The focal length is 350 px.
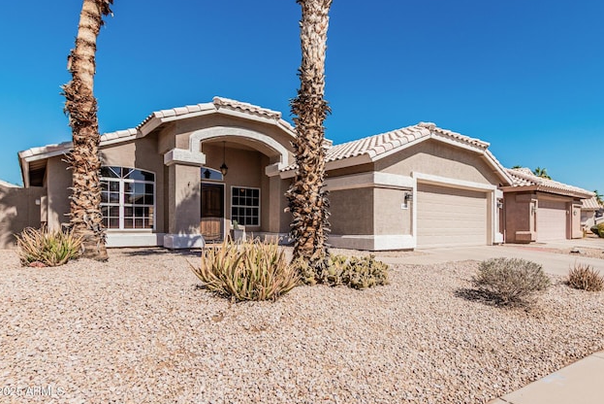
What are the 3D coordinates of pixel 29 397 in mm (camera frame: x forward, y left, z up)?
(2823, 2203, -1580)

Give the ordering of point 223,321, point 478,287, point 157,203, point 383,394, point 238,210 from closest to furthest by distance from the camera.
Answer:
point 383,394 < point 223,321 < point 478,287 < point 157,203 < point 238,210

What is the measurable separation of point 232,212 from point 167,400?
13.5 metres

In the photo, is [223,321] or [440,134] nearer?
[223,321]

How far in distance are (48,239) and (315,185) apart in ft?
18.1

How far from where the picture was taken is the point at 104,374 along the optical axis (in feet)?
10.3

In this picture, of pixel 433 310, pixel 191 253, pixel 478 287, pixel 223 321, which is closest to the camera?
pixel 223 321

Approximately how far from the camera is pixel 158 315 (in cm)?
417

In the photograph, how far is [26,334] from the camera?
3619 millimetres

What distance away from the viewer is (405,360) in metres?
3.75

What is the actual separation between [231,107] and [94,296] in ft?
33.8

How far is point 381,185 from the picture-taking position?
12.3 metres

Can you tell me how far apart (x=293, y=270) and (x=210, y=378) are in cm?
241

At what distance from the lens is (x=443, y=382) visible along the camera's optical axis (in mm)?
3414

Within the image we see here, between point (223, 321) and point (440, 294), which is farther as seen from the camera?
point (440, 294)

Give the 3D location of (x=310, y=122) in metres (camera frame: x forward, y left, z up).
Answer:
(6.61, -0.17, 1.51)

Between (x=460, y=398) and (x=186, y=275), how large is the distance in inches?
195

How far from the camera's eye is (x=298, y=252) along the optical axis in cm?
636

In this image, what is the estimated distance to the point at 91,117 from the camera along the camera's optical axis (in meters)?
8.65

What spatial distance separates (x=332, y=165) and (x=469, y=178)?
7102 millimetres

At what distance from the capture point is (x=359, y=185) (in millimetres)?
12707

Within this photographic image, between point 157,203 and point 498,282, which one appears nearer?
point 498,282

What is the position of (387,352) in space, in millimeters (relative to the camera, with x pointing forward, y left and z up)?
(3899, -964, -1690)
